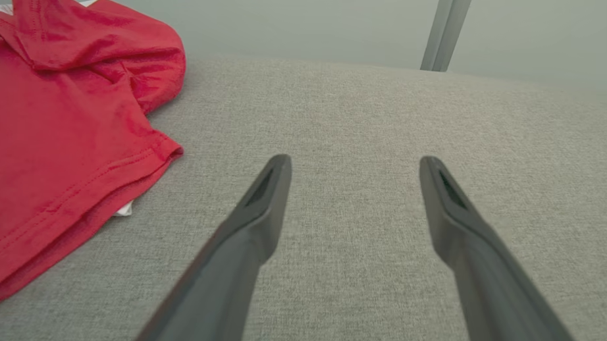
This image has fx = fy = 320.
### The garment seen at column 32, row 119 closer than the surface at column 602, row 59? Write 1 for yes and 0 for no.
1

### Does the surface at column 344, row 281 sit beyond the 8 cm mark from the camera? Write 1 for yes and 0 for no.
1

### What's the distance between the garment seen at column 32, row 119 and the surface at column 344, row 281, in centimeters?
The distance is about 22.5 cm.

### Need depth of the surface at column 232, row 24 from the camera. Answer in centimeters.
It's roughly 67.9 cm from the lens.

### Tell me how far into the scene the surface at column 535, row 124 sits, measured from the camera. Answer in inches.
Approximately 12.5 in.

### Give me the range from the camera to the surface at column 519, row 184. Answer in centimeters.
That's 24.4 cm.

